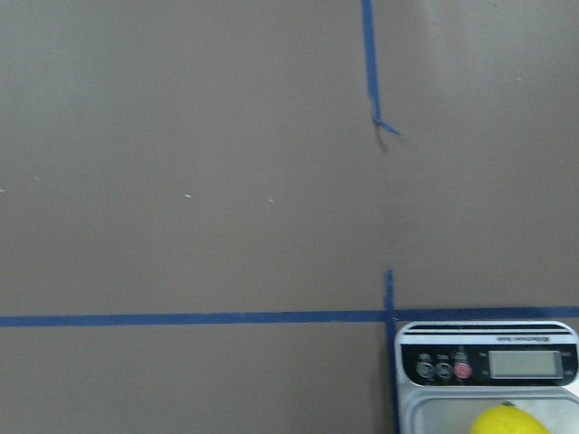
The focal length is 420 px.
The spot at (393,268) appears at a camera distance of 0.377m.
The spot at (105,259) sits 0.403m from the camera.
The depth of the spot at (14,308) is 0.406m.
Going straight from the spot at (14,308) to the spot at (393,268) covers 0.363m.
The camera is separated from the spot at (284,123) by 0.402m.
The photo places the spot at (256,420) at a depth of 0.373m.
The depth at the spot at (342,405) is 0.367m.
Measured from the camera, the spot at (351,27) is 0.405m away.
